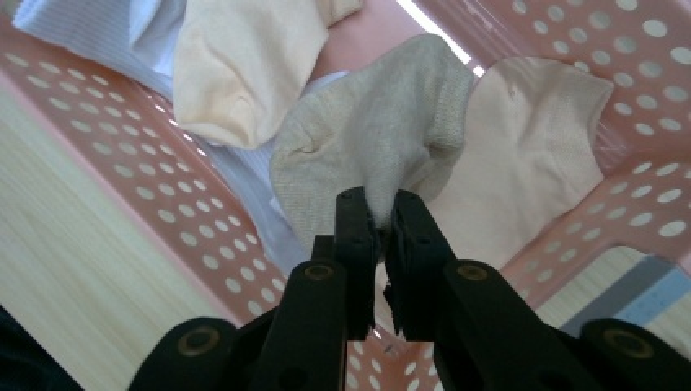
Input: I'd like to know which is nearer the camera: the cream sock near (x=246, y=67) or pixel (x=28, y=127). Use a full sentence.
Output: Of the two, the cream sock near (x=246, y=67) and pixel (x=28, y=127), the one nearest the camera is the cream sock near (x=246, y=67).
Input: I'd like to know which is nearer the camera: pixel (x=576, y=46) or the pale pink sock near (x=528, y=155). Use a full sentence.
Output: Of the two, pixel (x=576, y=46) and the pale pink sock near (x=528, y=155), the one nearest the camera is pixel (x=576, y=46).
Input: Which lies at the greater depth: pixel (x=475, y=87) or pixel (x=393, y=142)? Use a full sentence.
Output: Of the pair pixel (x=475, y=87) and pixel (x=393, y=142), the one farther out is pixel (x=475, y=87).
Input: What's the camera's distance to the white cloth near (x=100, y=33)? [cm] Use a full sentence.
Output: The white cloth near (x=100, y=33) appears at a camera distance of 19.5 cm.
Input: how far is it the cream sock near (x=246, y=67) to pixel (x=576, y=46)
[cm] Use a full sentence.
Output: A straight line from the cream sock near (x=246, y=67) to pixel (x=576, y=46) would be 16.8 cm long.
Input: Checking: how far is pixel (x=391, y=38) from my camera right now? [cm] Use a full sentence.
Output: The estimated depth of pixel (x=391, y=38) from the camera is 21.4 cm.
